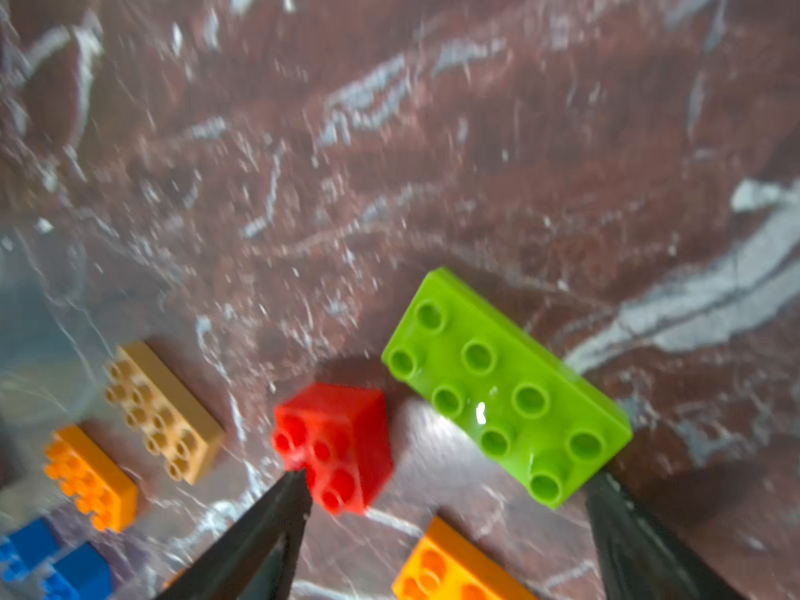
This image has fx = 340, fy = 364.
Q: With a horizontal ruler's zero at the left edge of the photo, which has the larger reading, the tan oblong studded plastic brick seen at (161, 407) or the lime green square brick seen at (538, 419)? Return JSON.
A: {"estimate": "the lime green square brick"}
Q: Does the lime green square brick seen at (538, 419) sit sideways between the tan oblong studded plastic brick seen at (161, 407) and the image's right edge? Return JSON.
A: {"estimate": "yes"}
Q: With focus locked on the lime green square brick seen at (538, 419), does the tan oblong studded plastic brick seen at (161, 407) sit behind the focus or in front of the focus? Return JSON.
A: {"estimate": "behind the focus"}
Q: Suppose both were swapped for identical balls at the same spots. Which ball would appear tinier, the tan oblong studded plastic brick seen at (161, 407) or the lime green square brick seen at (538, 419)? Return JSON.
A: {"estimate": "the tan oblong studded plastic brick"}
